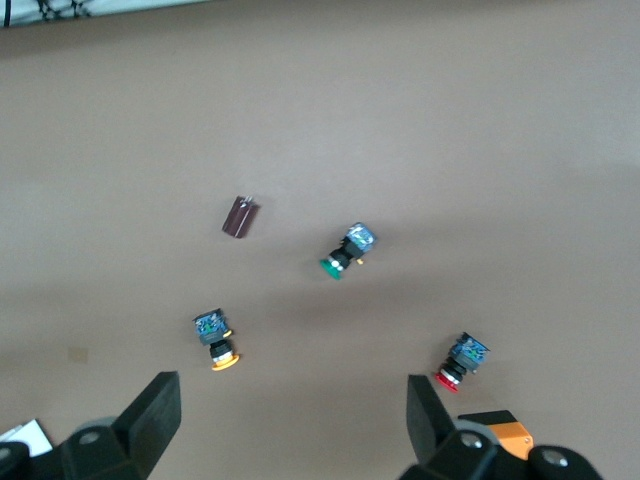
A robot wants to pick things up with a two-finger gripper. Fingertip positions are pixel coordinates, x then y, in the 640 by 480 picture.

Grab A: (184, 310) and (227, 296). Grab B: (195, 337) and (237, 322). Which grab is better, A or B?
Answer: B

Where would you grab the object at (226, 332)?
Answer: [[194, 335], [243, 347]]

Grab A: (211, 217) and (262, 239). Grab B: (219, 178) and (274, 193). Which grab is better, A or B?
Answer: A

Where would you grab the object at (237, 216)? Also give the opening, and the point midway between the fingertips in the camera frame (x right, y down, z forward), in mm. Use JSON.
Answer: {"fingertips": [[225, 208], [258, 225]], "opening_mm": 50, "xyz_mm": [-109, -33, 527]}

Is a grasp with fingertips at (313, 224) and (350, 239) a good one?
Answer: No

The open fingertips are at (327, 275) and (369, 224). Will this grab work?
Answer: Yes

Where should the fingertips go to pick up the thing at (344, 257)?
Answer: [[333, 237], [366, 265]]

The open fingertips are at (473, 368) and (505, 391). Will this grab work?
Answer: No

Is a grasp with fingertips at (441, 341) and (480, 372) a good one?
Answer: Yes

